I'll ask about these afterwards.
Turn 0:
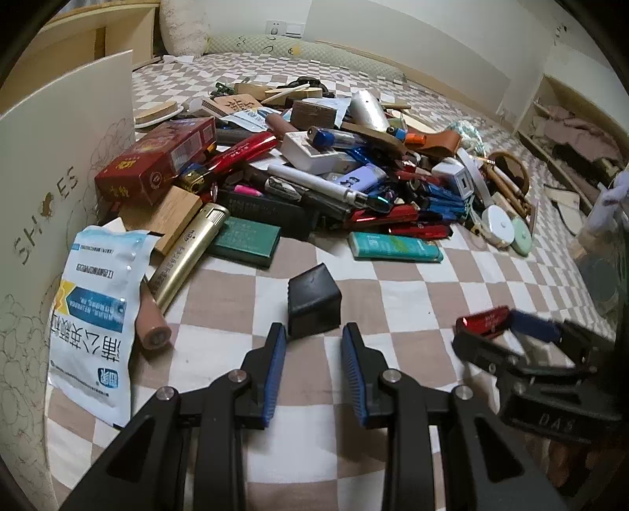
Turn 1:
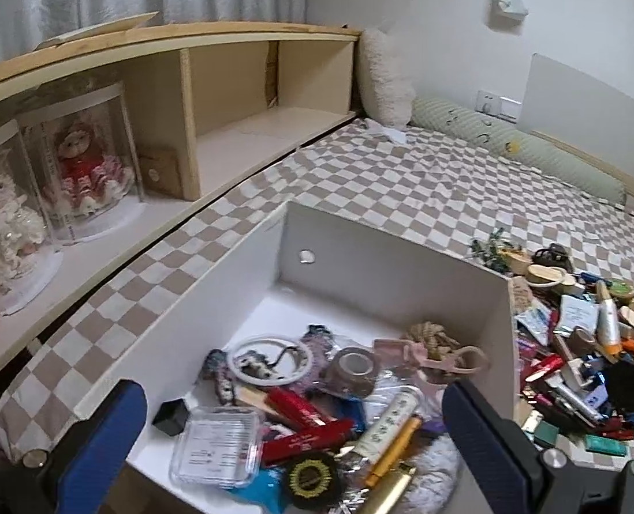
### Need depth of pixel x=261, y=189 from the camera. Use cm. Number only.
64.3

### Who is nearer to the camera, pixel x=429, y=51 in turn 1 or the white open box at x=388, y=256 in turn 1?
white open box at x=388, y=256 in turn 1

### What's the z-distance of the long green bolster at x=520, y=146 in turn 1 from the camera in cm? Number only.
105.2

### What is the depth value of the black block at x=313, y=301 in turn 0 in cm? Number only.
11.6

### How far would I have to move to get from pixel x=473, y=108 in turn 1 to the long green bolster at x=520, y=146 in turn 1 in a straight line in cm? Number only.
24.2

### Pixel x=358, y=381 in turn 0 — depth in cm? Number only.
7.7

